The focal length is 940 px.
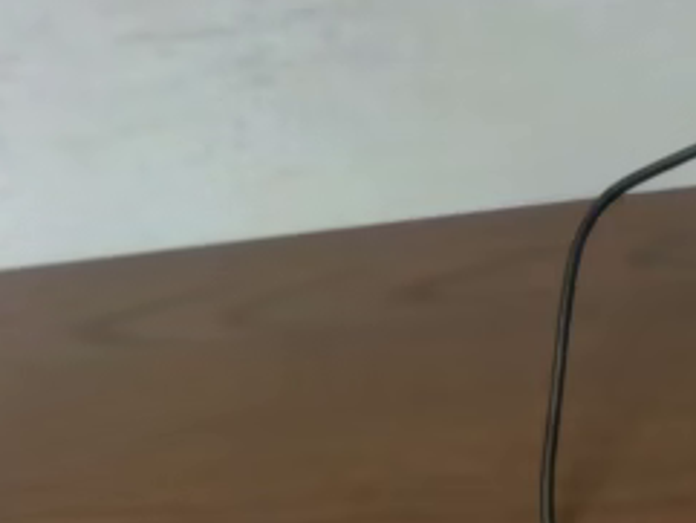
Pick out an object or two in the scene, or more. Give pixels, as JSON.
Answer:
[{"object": "cable", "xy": [553, 431]}]

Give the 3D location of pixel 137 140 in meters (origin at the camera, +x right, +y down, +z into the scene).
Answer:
(-0.131, -0.077, 0.666)

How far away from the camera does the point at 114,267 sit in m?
0.71

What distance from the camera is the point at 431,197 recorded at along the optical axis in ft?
2.06

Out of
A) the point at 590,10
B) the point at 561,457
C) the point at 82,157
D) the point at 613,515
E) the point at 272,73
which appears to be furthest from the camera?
the point at 82,157

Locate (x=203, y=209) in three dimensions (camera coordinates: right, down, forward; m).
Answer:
(-0.092, -0.034, 0.678)

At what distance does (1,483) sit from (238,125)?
0.27 metres

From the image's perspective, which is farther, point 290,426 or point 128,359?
point 128,359

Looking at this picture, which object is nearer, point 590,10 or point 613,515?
point 613,515

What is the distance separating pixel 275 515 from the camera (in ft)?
1.31

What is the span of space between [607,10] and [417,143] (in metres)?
0.15

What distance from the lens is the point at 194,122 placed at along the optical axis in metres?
0.65

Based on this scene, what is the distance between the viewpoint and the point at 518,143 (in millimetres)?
596

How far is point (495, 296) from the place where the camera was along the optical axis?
51.6cm

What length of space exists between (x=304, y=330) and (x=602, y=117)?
0.22 meters

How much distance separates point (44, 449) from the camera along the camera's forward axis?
0.51m

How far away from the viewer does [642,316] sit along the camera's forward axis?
0.45 metres

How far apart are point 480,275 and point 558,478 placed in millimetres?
193
